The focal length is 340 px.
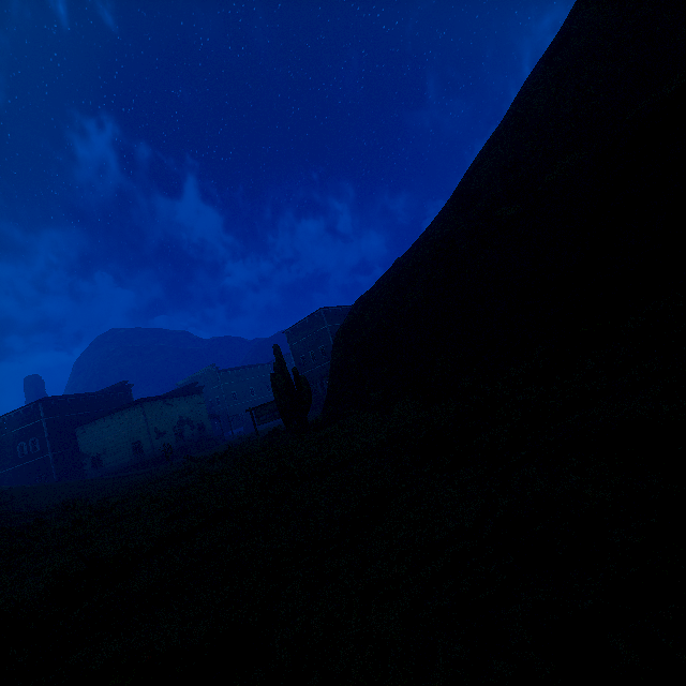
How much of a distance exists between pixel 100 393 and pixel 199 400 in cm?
1296

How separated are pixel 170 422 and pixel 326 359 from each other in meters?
19.7

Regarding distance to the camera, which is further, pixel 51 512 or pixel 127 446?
pixel 127 446

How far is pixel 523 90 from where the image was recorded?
42.8 ft

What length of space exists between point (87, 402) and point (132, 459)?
12.5m

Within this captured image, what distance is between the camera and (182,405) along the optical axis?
42938 millimetres

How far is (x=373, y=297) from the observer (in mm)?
16516

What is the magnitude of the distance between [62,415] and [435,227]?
154 feet

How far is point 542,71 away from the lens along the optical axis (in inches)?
479

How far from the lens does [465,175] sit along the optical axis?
47.6 feet

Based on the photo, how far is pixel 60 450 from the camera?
128ft

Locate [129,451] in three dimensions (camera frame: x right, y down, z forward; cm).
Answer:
(-2348, 1194, 3766)

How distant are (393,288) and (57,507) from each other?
22.0 metres

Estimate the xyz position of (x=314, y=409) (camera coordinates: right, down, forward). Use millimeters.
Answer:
(-3465, 8173, 41844)

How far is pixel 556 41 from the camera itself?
39.3 ft

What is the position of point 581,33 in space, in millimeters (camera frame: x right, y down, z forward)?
(7496, -9720, 10781)

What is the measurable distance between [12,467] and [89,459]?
9.21m

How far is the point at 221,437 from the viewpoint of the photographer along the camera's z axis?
47.5 meters

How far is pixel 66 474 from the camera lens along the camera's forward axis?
38781 millimetres

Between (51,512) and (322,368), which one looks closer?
(51,512)
